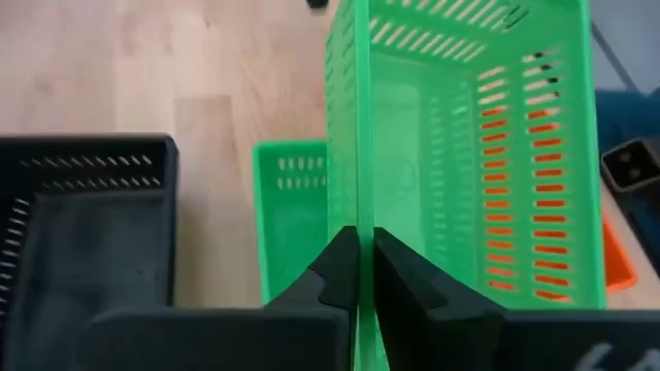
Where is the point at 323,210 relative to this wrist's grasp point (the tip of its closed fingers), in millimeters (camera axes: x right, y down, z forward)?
(-18, -1, 162)

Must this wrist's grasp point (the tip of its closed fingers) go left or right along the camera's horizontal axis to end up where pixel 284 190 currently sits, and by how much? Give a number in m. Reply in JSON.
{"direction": "left", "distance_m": 0.048}

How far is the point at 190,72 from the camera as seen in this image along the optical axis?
1.055 ft

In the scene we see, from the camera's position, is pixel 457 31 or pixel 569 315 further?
pixel 457 31

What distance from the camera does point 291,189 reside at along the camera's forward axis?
261 mm

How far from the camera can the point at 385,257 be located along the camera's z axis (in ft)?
0.275

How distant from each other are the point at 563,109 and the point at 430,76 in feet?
0.236

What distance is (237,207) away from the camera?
10.92 inches

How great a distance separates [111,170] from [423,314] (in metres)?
0.250

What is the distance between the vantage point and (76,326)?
0.216 meters

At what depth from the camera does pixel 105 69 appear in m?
0.305

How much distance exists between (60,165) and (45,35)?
17.6cm

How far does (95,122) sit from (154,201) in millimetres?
94

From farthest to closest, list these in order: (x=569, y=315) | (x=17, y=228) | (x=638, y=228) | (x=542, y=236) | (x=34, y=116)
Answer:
(x=638, y=228) → (x=34, y=116) → (x=17, y=228) → (x=542, y=236) → (x=569, y=315)

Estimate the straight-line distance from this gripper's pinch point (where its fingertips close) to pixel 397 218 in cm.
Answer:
7.9

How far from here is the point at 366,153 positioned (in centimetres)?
10.5

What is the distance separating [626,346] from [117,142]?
255 millimetres

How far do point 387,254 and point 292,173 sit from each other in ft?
0.593

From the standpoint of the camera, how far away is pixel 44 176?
0.731 ft

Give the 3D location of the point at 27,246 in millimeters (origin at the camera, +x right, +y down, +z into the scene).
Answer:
(-208, 40, 225)

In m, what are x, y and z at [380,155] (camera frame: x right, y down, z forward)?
(0.026, -0.019, 0.184)

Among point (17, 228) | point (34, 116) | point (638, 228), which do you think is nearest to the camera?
point (17, 228)

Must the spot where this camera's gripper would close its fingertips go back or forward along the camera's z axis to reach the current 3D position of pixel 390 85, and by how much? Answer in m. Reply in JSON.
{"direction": "forward", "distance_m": 0.081}

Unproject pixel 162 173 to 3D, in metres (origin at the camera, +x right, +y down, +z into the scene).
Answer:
(-0.127, -0.011, 0.248)

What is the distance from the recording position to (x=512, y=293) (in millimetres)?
181

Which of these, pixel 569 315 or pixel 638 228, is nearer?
pixel 569 315

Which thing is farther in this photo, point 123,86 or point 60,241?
point 123,86
